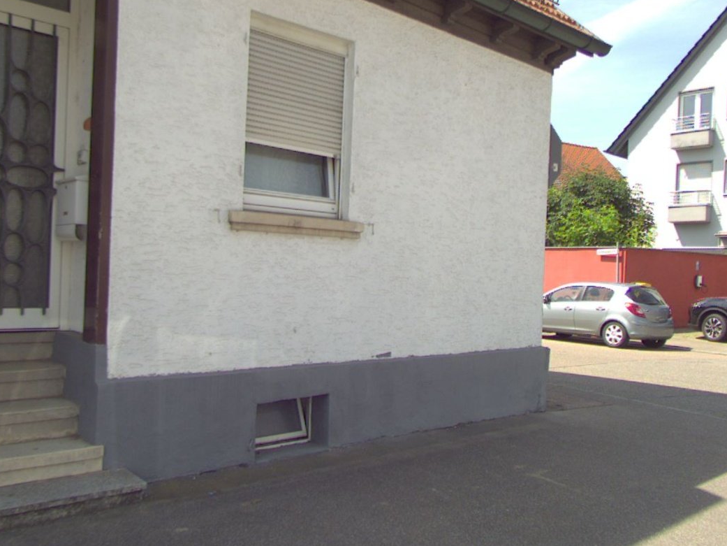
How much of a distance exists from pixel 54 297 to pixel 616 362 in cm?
1016

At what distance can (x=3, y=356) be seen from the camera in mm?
4399

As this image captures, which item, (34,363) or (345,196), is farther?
(345,196)

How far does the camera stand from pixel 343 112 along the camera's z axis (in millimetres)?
5553

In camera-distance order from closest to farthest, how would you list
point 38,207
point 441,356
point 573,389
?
1. point 38,207
2. point 441,356
3. point 573,389

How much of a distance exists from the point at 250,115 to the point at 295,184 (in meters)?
0.78

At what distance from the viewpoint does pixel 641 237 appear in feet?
82.5

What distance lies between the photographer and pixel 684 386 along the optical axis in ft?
32.2

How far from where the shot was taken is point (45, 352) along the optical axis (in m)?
4.58

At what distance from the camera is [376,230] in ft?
18.9

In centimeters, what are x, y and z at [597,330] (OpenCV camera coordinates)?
(536, 128, 1672)

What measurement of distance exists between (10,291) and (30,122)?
1.10 meters

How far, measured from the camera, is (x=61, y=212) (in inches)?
180

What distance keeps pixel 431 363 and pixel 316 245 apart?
163 cm

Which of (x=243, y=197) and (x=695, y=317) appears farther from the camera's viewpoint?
(x=695, y=317)

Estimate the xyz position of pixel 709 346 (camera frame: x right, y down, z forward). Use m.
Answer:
(7.86, 1.62, 16.77)

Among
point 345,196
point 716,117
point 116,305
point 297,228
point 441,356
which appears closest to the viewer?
point 116,305

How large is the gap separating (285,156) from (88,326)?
2.05 m

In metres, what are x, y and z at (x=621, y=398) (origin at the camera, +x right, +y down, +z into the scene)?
(3.10, 1.46, 8.77)

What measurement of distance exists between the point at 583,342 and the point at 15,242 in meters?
14.0

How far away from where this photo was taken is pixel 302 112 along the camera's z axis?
527 centimetres

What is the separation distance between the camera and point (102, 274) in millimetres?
4094

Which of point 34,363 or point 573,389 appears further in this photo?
point 573,389
